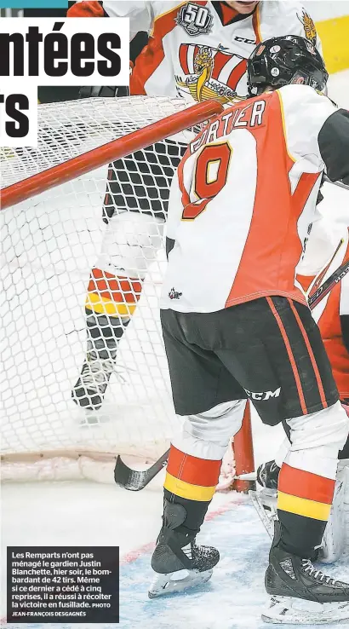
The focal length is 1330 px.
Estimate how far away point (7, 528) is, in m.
4.77
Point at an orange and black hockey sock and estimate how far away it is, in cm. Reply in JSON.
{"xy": [191, 486], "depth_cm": 421.7}
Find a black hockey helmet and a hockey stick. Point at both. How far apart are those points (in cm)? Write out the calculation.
Black hockey helmet: at (285, 65), depth ≈ 418.7 cm
Hockey stick: at (137, 476), depth ≈ 495.4 cm
Difference in the image plane ≈ 146.5 cm
Depth difference = 495.4 − 418.7 = 76.7 cm
Distance = √(difference in the image plane² + depth difference²) = √(146.5² + 76.7²) = 165.4 cm
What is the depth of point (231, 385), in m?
4.18
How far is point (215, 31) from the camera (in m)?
5.45
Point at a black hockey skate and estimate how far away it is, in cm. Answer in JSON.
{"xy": [180, 556], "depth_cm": 423.4}
